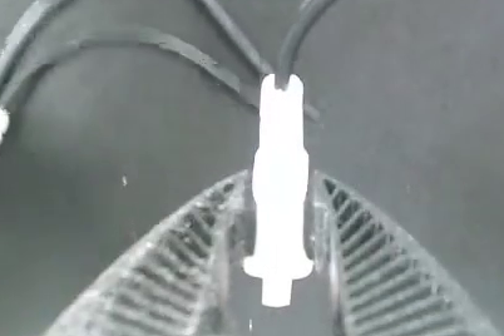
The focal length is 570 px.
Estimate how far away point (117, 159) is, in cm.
24.3
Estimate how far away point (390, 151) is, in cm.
24.8
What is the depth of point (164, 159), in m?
0.244
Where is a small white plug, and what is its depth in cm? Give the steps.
Pixel: (278, 261)
Endpoints: (252, 191), (306, 191)
Apparent size = 306 - 252 = 54 px
Actual size ≈ 1.2 cm
Depth = focal length * actual size / apparent size = 570 * 1.2 / 54 = 12.7 cm
